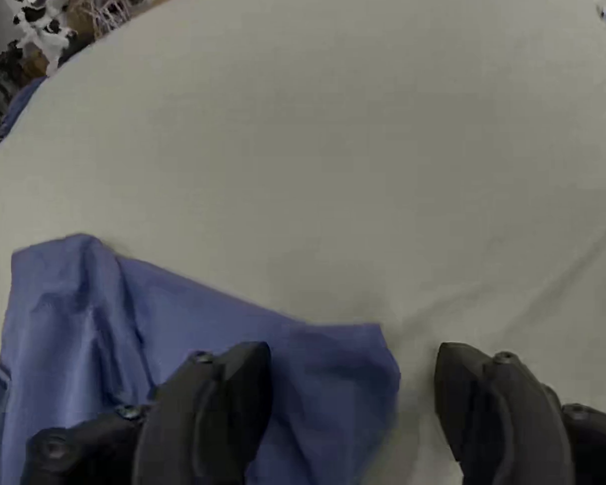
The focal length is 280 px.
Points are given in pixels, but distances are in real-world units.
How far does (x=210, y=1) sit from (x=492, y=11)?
1.455 ft

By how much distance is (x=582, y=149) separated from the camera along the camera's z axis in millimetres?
113

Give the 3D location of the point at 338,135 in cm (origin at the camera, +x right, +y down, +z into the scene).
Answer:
(2.1, -6.5, 16.4)

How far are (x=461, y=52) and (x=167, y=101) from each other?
0.266 metres

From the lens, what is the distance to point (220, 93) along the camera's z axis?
0.701ft

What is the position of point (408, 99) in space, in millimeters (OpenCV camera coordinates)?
(66, -94, 160)

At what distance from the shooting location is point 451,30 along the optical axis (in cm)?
18.1

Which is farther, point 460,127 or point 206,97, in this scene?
point 206,97

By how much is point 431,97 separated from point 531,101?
0.247ft

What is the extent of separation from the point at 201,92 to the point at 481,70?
0.235 metres

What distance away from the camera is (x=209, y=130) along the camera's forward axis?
199 millimetres

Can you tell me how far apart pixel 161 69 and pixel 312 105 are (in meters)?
0.233

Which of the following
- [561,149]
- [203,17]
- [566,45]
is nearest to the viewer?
[561,149]

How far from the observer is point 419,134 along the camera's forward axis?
0.489 feet

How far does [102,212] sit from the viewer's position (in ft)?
0.670

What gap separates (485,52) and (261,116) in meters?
0.188

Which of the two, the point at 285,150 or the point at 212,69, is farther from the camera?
the point at 212,69

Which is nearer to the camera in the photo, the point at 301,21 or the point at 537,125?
the point at 537,125

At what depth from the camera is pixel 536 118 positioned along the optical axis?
130 mm

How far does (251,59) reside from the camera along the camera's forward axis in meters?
0.225

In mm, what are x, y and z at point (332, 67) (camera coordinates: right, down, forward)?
(19, -135, 191)

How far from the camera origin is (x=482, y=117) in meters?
0.141

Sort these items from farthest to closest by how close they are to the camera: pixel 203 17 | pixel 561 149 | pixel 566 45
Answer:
1. pixel 203 17
2. pixel 566 45
3. pixel 561 149
